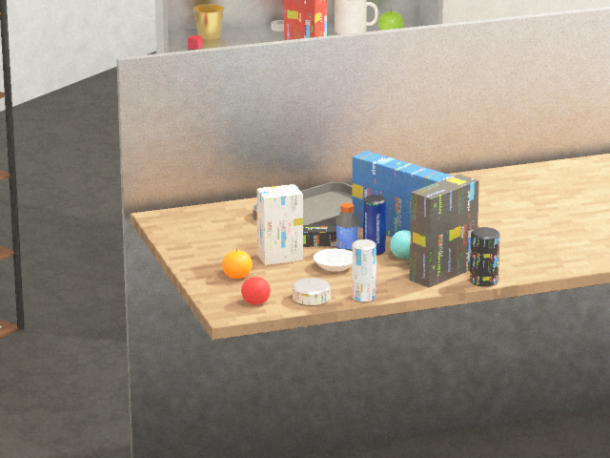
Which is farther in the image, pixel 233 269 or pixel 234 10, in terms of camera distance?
pixel 234 10

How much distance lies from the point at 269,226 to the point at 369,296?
12.67 inches

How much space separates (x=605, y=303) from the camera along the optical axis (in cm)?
620.2

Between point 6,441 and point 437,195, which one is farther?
point 6,441

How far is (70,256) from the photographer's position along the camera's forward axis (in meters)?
7.318

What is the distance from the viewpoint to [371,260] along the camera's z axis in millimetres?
5091

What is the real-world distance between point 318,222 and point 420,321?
2.126 feet

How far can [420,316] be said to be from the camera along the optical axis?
6031 millimetres

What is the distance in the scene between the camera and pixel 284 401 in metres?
5.992

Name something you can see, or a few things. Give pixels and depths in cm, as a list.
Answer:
- bottle [346,227]: 535.4 cm

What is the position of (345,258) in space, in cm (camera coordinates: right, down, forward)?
(9.4, 6.7, 533.4)

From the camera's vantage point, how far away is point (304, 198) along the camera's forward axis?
5702 millimetres

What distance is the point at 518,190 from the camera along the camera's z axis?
5760 millimetres

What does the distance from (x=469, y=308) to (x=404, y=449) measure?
1.352 feet

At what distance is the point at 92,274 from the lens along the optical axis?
718.4cm

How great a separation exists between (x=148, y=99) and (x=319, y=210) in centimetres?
49.8

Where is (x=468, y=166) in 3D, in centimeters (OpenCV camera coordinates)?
(42.0, -16.0, 591.4)

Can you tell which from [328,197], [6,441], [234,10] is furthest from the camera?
[234,10]
